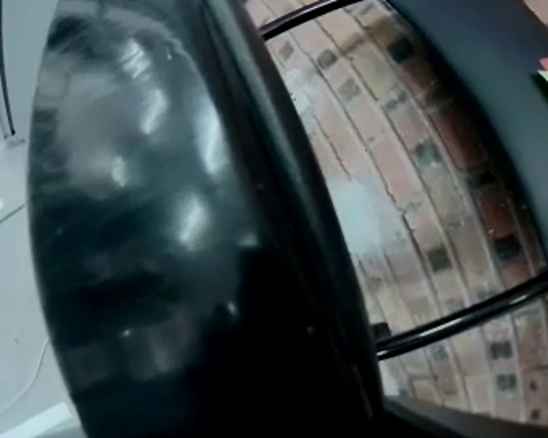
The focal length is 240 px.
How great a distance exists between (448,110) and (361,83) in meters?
0.14

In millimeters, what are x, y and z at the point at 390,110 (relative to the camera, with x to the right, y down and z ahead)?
(158, -158, 321)

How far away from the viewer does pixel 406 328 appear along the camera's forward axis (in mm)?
330

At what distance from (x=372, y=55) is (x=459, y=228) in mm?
273

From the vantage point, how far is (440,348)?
0.937 ft

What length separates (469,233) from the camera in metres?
0.26

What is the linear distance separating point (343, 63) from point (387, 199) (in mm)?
225

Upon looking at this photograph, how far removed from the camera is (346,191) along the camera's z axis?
15.49 inches

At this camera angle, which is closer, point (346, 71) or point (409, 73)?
point (409, 73)

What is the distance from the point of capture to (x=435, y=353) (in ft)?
0.96

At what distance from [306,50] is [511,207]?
400 mm

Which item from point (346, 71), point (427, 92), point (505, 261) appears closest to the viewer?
point (505, 261)

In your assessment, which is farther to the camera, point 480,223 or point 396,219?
point 396,219

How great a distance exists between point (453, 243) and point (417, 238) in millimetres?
49

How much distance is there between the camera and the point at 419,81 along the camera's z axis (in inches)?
11.19

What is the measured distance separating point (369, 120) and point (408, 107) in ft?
0.20

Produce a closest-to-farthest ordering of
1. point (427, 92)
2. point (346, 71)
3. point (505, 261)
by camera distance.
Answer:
point (505, 261) < point (427, 92) < point (346, 71)

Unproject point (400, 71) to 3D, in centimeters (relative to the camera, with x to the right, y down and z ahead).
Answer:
(16.5, -20.9, 30.0)

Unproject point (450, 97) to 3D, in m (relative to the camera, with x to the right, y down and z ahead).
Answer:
(0.212, -0.162, 0.259)

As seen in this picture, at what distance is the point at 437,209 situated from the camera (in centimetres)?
28.8

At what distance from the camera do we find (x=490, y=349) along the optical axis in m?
0.23

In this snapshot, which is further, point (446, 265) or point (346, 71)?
point (346, 71)

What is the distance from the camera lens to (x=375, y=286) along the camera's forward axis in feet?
1.21
